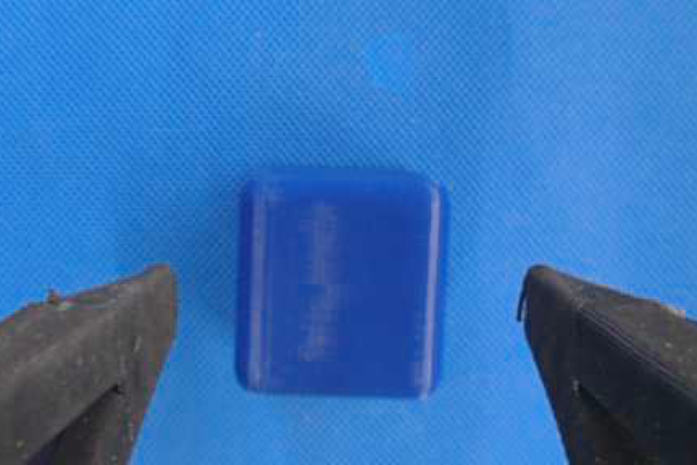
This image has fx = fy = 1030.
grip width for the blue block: 0.035 m
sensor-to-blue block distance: 0.177 m
